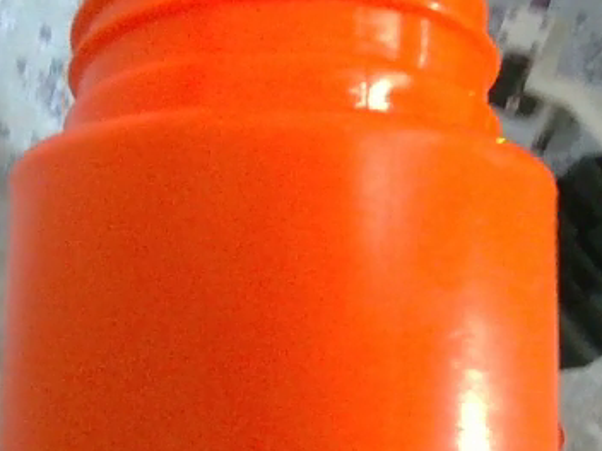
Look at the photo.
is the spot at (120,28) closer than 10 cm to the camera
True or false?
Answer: true
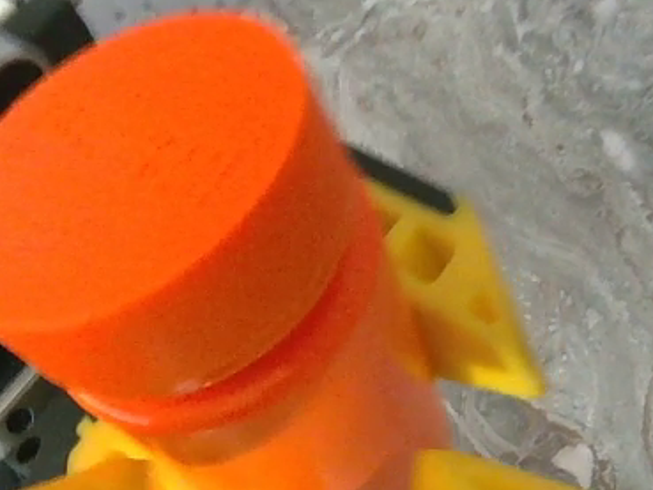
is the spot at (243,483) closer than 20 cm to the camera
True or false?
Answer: true
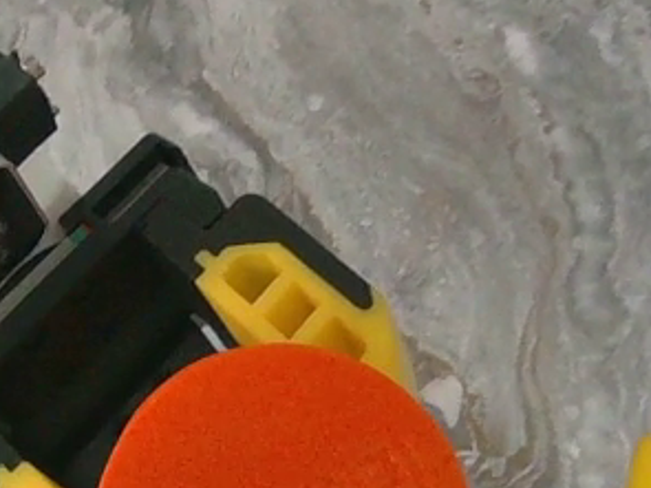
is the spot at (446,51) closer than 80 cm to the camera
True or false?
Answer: true
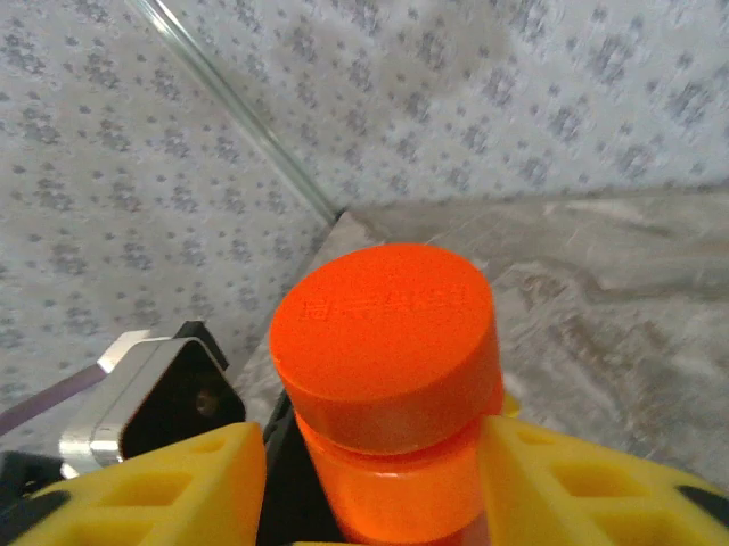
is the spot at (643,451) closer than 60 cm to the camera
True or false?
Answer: true
